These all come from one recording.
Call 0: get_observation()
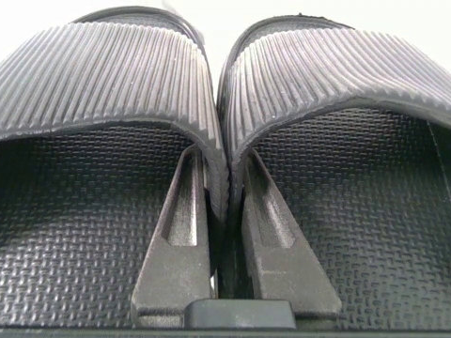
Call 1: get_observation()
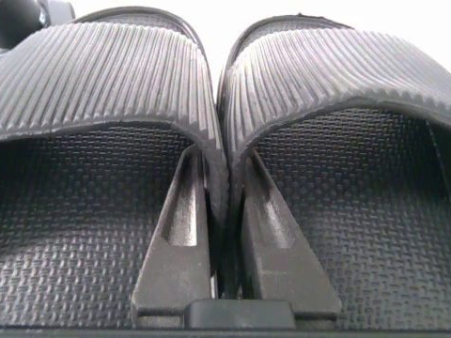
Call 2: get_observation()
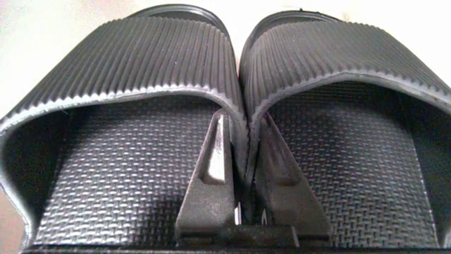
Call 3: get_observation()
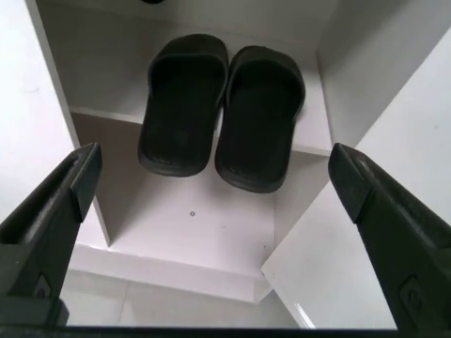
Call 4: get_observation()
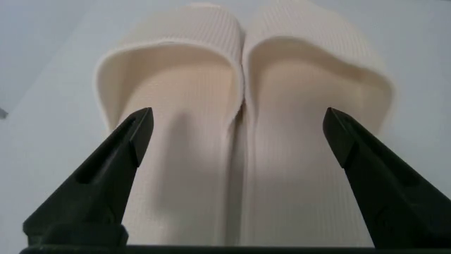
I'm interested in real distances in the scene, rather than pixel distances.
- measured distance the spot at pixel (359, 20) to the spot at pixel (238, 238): 10.9 inches
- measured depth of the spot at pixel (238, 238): 6.0 inches
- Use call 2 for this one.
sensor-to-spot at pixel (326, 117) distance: 5.9 inches
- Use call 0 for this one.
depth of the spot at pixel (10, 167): 4.4 inches
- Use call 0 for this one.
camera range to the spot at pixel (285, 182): 5.0 inches
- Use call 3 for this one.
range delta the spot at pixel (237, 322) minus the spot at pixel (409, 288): 20.3 inches
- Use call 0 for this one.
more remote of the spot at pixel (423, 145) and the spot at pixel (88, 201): the spot at pixel (423, 145)
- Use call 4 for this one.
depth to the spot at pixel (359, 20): 10.6 inches
